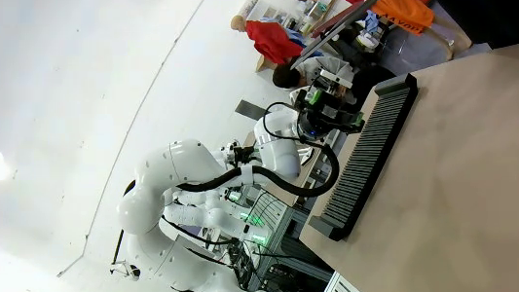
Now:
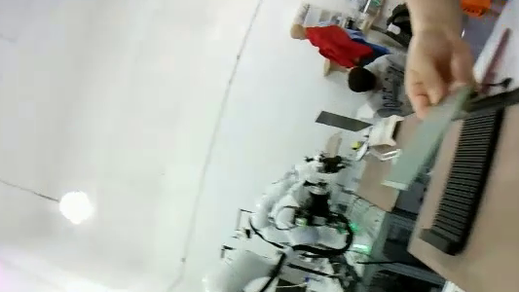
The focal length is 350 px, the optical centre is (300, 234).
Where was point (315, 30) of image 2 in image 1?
[255, 24]
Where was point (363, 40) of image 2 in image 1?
[300, 41]
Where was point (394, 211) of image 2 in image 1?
[296, 207]
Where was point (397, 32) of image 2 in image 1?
[335, 39]
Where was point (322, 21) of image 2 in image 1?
[266, 18]
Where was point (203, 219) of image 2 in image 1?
[112, 197]
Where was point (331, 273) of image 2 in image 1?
[229, 263]
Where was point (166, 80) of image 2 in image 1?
[102, 50]
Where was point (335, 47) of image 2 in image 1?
[272, 44]
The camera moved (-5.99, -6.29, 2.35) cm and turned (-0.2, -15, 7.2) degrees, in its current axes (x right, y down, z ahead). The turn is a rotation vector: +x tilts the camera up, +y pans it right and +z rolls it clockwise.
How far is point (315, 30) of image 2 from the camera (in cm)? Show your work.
In image 1: (255, 24)
Lens distortion: too large to triangulate
Depth by eye ≈ 311.0 cm
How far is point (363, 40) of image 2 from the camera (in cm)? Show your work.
In image 1: (300, 41)
Lens distortion: too large to triangulate
Depth by eye ≈ 347.8 cm
